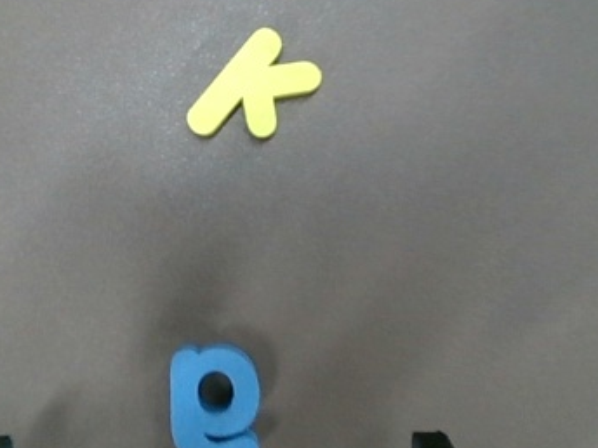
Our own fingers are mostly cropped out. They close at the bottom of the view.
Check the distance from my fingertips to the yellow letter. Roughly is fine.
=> 92 millimeters
